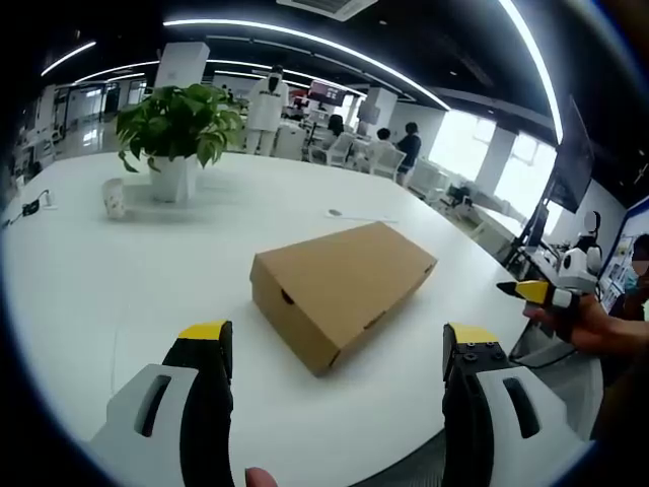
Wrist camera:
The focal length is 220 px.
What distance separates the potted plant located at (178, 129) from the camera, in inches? 13.1 inches.
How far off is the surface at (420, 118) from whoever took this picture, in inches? 213.8 inches.
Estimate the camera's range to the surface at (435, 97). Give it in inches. 176.6 inches.
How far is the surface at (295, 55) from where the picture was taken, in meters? 4.115 meters.
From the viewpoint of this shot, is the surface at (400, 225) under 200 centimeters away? Yes.
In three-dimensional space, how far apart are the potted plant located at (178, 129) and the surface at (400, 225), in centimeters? 72.0 centimeters.
